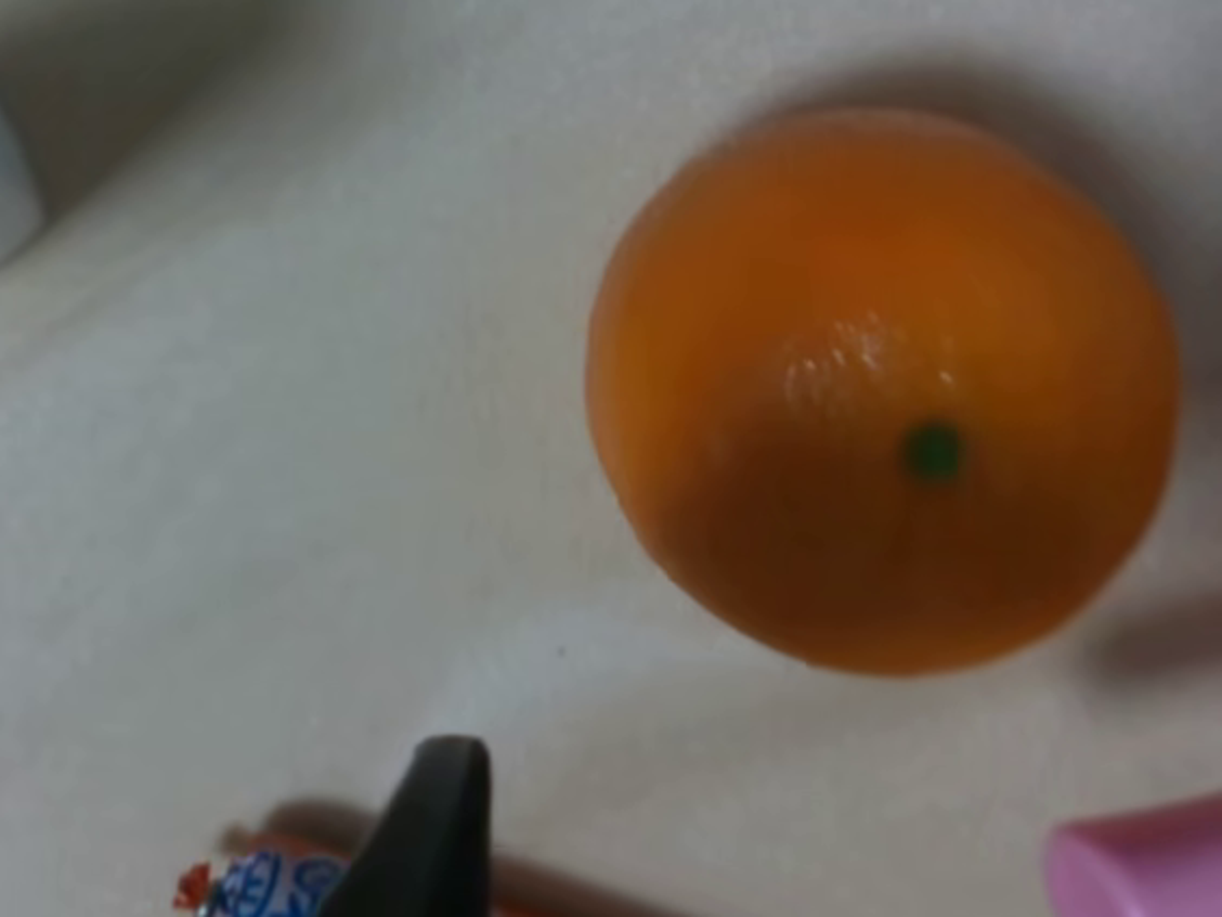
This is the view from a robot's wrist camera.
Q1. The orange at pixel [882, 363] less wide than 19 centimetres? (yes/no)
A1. Yes

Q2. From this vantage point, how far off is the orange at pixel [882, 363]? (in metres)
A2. Close to 0.175 metres.

